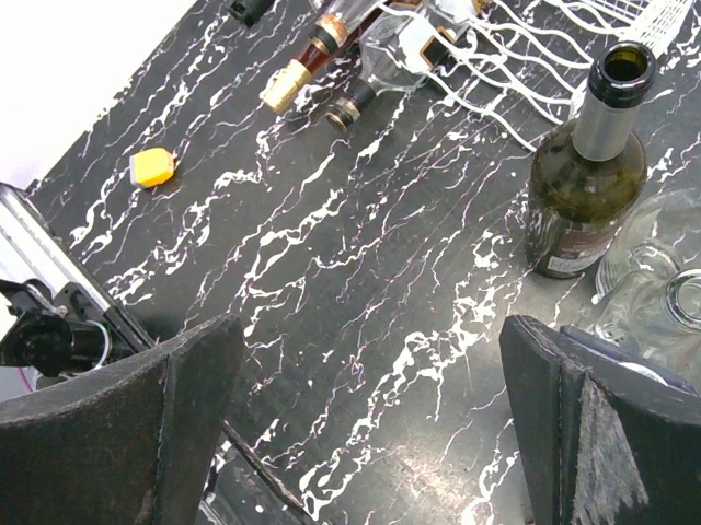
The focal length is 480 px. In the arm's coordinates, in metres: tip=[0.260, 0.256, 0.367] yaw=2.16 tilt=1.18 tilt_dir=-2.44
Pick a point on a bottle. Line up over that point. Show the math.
Bottle: pixel (588, 177)
Where the gripper would land: (472, 382)
Offset right in the image ≈ 0.095 m
Offset up in the image ≈ 0.108 m
Image right, in the arm's axes = (cos(yaw), sin(yaw)) = (cos(2.16), sin(2.16)) = (-0.556, 0.831)
Image up, in the arm's axes = (-sin(yaw), cos(yaw)) = (-0.831, -0.556)
Move = offset right × image right + offset up × image up = 0.095 × (-0.556, 0.831) + 0.108 × (-0.831, -0.556) = (-0.143, 0.019) m
Goal = tip + move = (0.260, 0.256) + (-0.143, 0.019) = (0.117, 0.275) m
Distance to move = √((-0.143)² + 0.019²) = 0.144 m
Lined up already (within 0.02 m)? 0.144 ≥ 0.02, so no
